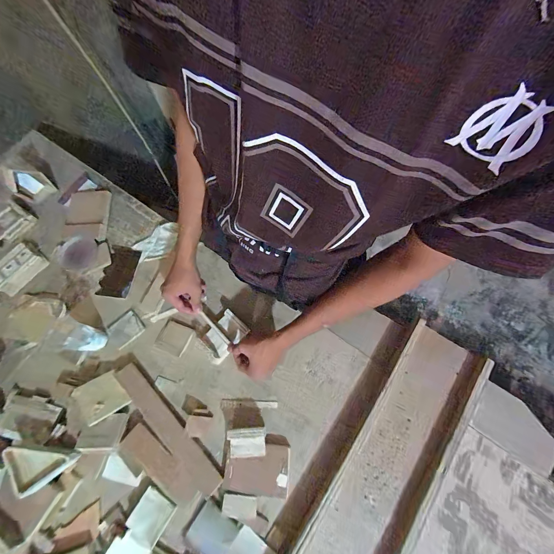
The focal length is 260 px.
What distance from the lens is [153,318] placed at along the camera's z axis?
0.629 meters

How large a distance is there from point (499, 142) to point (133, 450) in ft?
2.321

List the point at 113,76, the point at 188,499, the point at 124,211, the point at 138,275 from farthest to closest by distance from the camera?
the point at 113,76 > the point at 124,211 > the point at 138,275 > the point at 188,499

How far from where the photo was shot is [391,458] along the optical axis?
1.624 feet

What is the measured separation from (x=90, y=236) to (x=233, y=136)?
654mm

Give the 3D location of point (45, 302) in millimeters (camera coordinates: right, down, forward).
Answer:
(-590, 65, 659)

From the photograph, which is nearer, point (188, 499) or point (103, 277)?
point (188, 499)

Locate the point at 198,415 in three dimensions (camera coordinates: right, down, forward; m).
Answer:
(-0.165, 0.291, 0.545)

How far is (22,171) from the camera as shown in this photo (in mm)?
729

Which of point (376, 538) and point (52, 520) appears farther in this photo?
point (52, 520)

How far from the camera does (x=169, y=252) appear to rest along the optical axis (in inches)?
26.83

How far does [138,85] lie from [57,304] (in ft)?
3.417

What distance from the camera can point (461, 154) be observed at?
174mm

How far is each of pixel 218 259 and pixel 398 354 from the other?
47.5 cm

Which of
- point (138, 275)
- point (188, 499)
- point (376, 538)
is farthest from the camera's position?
point (138, 275)

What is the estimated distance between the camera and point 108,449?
52.3cm

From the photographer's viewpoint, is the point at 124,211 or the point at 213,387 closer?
the point at 213,387

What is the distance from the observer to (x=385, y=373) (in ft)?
1.746

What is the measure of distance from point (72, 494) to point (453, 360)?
0.819 metres

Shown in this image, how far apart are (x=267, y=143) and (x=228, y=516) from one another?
610 millimetres

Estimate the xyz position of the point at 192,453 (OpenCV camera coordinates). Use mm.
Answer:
(-173, 361, 529)

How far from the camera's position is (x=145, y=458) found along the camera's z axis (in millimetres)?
521

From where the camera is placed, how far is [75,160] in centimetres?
86.2
